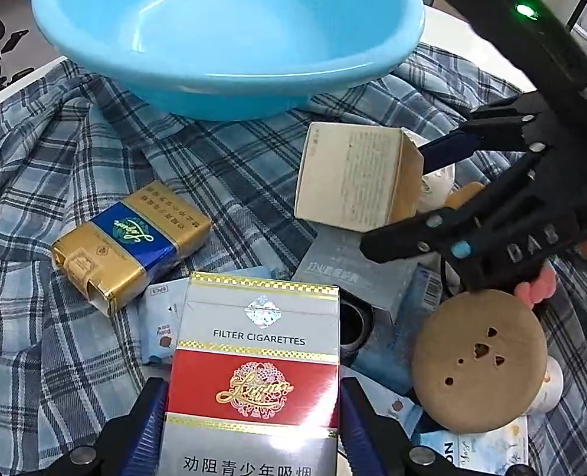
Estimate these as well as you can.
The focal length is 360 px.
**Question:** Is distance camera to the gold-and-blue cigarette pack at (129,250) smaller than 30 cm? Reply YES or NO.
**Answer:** YES

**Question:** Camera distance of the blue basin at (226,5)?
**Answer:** 31.6 cm

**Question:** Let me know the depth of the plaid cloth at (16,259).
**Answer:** 19.9 cm

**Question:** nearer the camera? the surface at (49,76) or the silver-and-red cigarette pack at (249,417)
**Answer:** the silver-and-red cigarette pack at (249,417)

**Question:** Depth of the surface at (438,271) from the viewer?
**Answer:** 21.4 cm

